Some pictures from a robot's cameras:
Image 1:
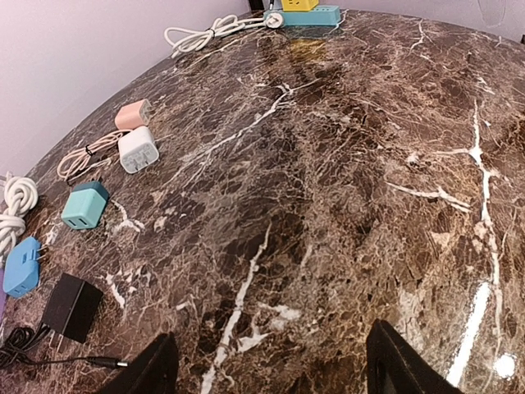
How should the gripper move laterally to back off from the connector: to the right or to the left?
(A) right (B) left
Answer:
A
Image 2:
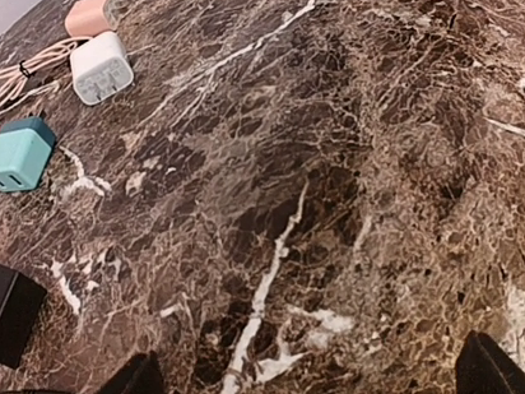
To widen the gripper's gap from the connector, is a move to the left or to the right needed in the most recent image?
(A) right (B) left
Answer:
A
